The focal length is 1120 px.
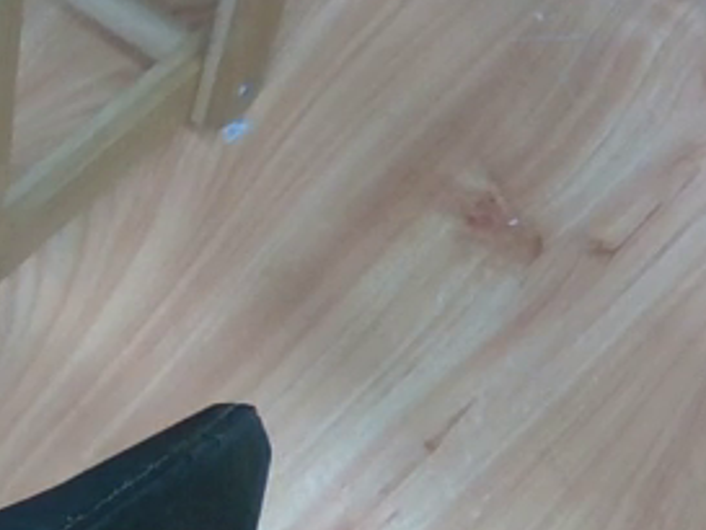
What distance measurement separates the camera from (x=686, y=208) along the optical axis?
0.32m

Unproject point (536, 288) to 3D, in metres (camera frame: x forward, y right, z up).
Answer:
(0.325, 0.054, -0.007)

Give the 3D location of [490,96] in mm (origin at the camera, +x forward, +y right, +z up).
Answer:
(325, 40, 49)

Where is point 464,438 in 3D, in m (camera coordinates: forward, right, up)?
(0.330, 0.033, -0.051)

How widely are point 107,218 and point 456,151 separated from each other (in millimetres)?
103

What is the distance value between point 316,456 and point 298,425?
0.01 m

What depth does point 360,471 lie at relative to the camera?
1.102 ft

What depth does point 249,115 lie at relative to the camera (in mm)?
337

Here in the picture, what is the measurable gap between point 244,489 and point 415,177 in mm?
192

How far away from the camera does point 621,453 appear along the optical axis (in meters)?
0.32

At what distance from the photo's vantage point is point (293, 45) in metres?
0.33

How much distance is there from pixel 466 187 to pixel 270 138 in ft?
0.19

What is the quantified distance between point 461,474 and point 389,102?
0.364ft

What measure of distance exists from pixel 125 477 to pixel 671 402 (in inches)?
9.02

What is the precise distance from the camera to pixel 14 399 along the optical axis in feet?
1.16

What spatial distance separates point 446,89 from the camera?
327mm

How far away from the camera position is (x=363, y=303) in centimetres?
33.4

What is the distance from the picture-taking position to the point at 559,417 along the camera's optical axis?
1.065 ft
